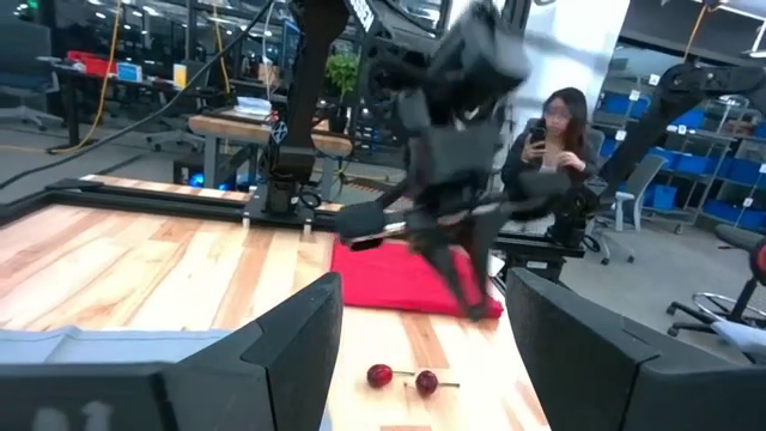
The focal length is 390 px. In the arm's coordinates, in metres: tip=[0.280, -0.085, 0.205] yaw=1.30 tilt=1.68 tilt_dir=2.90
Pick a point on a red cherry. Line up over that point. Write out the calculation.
Red cherry: pixel (378, 372)
Where the gripper would land: below the image
Error right in the image ≈ 0.017 m
Error up in the image ≈ 0.220 m
Image right, in the arm's axes = (cos(yaw), sin(yaw)) = (cos(1.30), sin(1.30)) = (0.267, 0.964)
Image up, in the arm's axes = (-sin(yaw), cos(yaw)) = (-0.964, 0.267)
Move = error right * image right + error up * image up = 0.017 * (0.267, 0.964) + 0.220 * (-0.964, 0.267) = (-0.208, 0.075) m
New position = tip + move = (0.280, -0.085) + (-0.208, 0.075) = (0.072, -0.010) m
Length of the move = sqrt((-0.208)^2 + 0.075^2) = 0.221 m
Lined up before the move (within 0.02 m)? 0.221 >= 0.02, so no
